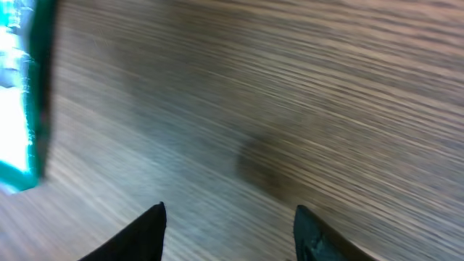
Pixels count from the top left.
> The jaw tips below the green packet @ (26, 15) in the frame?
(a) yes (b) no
a
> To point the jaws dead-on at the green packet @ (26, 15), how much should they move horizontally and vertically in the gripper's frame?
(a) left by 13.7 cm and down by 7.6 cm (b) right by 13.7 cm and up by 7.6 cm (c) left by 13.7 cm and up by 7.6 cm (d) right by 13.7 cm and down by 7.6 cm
c
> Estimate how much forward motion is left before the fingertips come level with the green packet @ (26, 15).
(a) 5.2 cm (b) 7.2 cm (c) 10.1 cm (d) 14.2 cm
c
